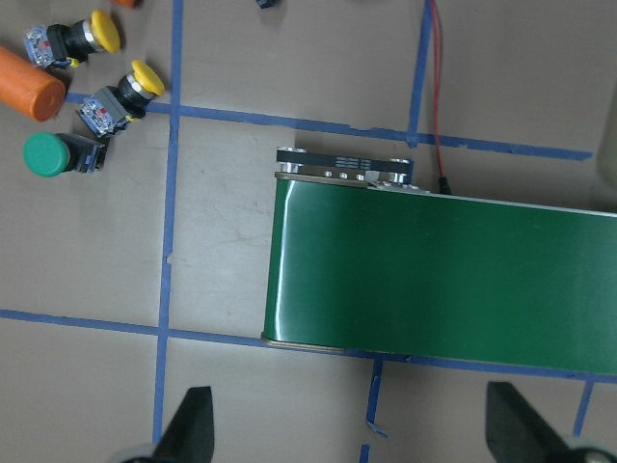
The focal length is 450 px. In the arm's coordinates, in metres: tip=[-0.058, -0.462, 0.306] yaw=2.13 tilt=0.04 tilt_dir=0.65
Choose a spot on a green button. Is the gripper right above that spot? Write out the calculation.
Green button: at (45, 151)
Going straight down, the gripper lands at: (325, 255)
Gap right in the image ≈ -0.237 m
Gap up in the image ≈ 0.096 m
Image right, in the arm's axes = (cos(yaw), sin(yaw)) = (cos(2.13), sin(2.13)) = (-0.531, 0.848)
Image up, in the arm's axes = (-sin(yaw), cos(yaw)) = (-0.848, -0.531)
Move = gap right · image right + gap up · image up = -0.237 · (-0.531, 0.848) + 0.096 · (-0.848, -0.531) = (0.044, -0.252) m
Target = tip + move = (-0.058, -0.462) + (0.044, -0.252) = (-0.014, -0.714) m
Length of the move = √(0.044² + (-0.252)²) = 0.256 m
Lined up (within 0.02 m)? 0.256 ≥ 0.02, so no
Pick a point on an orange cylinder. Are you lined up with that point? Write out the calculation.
Orange cylinder: at (29, 89)
Going straight down, the gripper lands at: (325, 255)
Gap right in the image ≈ -0.262 m
Gap up in the image ≈ 0.154 m
Image right, in the arm's axes = (cos(yaw), sin(yaw)) = (cos(2.13), sin(2.13)) = (-0.531, 0.848)
Image up, in the arm's axes = (-sin(yaw), cos(yaw)) = (-0.848, -0.531)
Move = gap right · image right + gap up · image up = -0.262 · (-0.531, 0.848) + 0.154 · (-0.848, -0.531) = (0.009, -0.304) m
Target = tip + move = (-0.058, -0.462) + (0.009, -0.304) = (-0.049, -0.766) m
Length of the move = √(0.009² + (-0.304)²) = 0.304 m
Lined up (within 0.02 m)? 0.304 ≥ 0.02, so no
